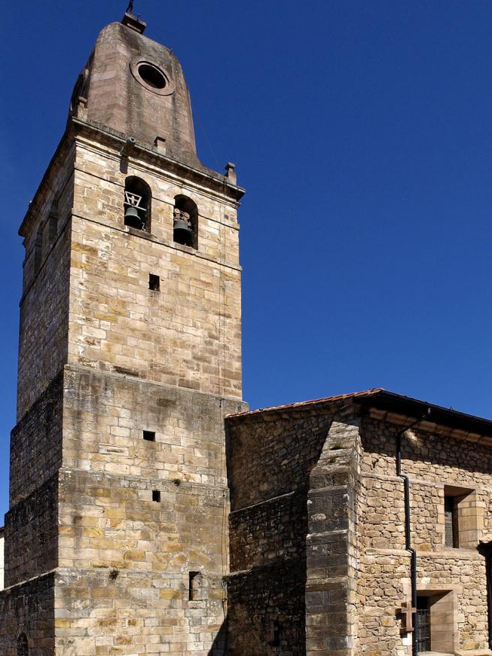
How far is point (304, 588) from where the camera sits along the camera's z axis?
1332cm

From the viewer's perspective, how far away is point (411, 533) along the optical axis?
549 inches

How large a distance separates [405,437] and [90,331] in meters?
7.31

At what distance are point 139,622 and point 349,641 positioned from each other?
4.88 m

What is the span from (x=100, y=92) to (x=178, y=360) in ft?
26.1

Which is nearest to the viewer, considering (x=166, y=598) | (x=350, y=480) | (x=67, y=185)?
(x=350, y=480)

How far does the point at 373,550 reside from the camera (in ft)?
43.5

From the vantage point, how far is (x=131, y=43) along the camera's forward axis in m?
21.3

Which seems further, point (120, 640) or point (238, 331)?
point (238, 331)

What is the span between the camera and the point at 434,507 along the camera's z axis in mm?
14598

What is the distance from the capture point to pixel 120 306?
56.2ft

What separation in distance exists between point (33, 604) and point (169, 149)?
39.8 ft

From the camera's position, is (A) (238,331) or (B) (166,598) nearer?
(B) (166,598)

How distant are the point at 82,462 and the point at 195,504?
9.32ft

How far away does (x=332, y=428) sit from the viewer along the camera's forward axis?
46.2 ft

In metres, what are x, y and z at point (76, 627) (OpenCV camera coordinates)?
(-3.25, 5.74, 13.73)

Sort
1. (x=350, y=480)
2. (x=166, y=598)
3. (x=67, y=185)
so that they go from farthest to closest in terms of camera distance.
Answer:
(x=67, y=185) → (x=166, y=598) → (x=350, y=480)

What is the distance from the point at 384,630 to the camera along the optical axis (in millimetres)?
12839

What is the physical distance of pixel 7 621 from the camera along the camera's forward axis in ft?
54.3

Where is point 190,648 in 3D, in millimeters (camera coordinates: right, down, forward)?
(-1172, 6747, 15056)

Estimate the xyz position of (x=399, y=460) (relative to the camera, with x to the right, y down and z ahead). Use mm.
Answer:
(3042, 2626, 14303)

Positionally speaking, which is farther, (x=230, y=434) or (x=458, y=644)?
(x=230, y=434)

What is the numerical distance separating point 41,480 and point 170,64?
13.0m
